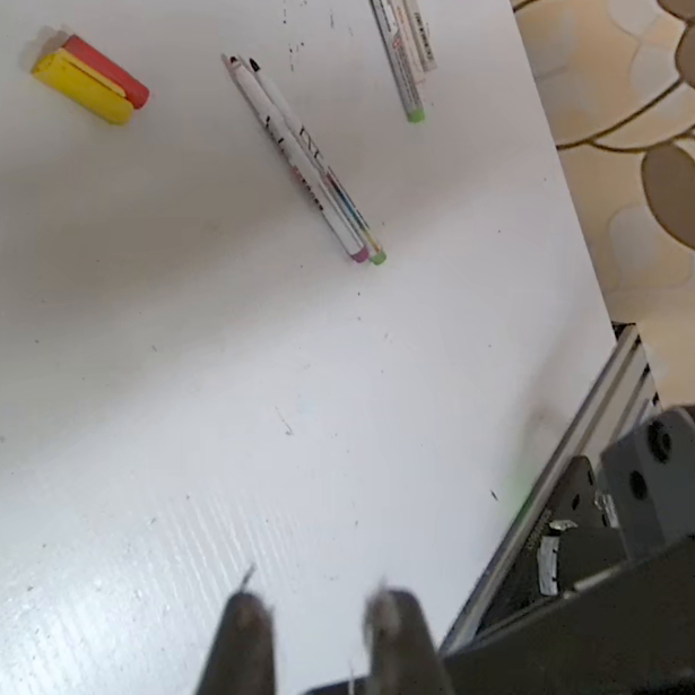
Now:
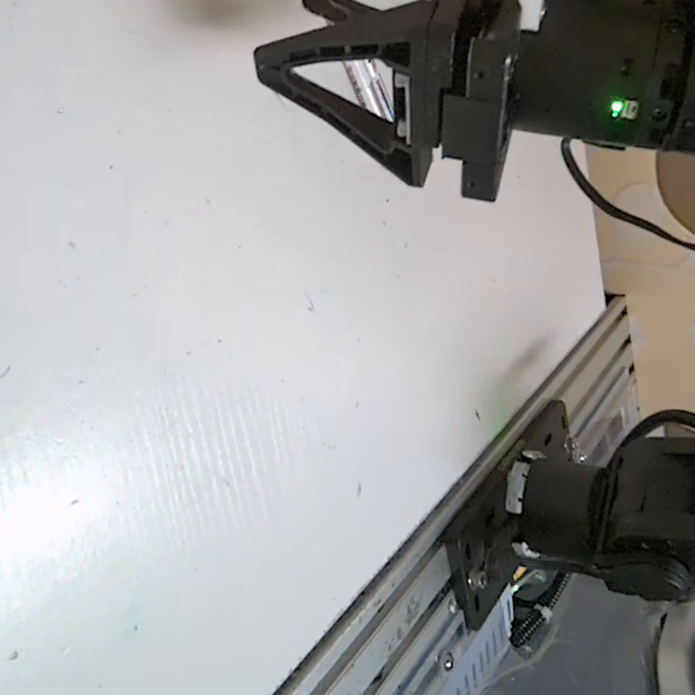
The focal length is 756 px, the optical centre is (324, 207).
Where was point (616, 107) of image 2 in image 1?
moved
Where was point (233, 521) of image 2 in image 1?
hidden
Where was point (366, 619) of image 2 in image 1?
out of view
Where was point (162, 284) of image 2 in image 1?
[112, 452]
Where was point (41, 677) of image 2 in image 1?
out of view
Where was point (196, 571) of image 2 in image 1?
out of view
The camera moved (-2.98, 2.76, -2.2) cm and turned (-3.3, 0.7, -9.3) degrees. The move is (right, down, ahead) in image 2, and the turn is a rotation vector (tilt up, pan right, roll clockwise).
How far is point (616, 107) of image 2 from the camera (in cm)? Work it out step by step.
Same point in image 1: it moved, so can't triangulate
Depth by eye ≈ 26.3 cm
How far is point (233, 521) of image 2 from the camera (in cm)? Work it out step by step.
Same point in image 1: hidden, so can't triangulate
Depth by eye ≈ 34.7 cm
